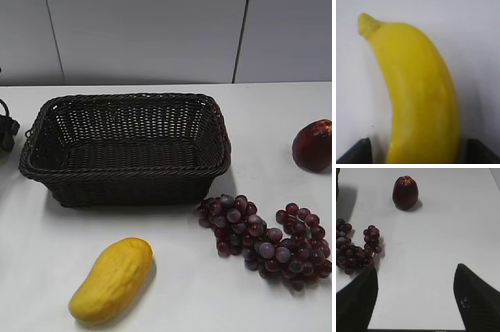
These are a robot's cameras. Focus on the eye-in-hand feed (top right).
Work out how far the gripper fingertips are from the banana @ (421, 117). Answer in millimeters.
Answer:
About 39 mm straight-line.
